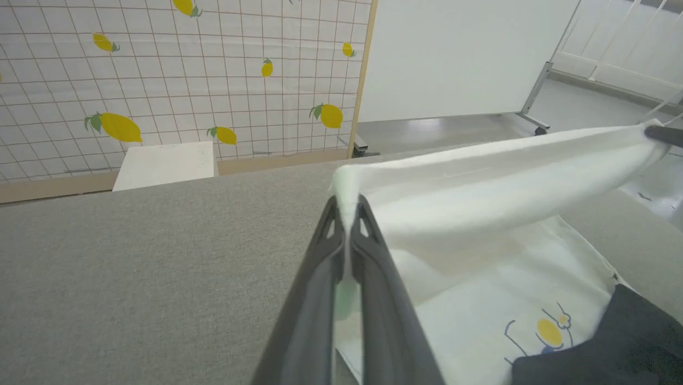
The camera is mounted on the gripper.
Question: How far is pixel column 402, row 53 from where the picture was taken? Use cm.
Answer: 103.1

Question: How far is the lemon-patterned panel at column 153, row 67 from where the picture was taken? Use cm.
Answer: 63.1

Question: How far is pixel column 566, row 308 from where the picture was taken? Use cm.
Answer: 27.1

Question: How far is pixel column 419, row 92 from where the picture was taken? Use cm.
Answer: 118.2

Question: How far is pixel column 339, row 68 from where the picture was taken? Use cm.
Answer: 80.8

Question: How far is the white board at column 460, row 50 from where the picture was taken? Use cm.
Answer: 111.7

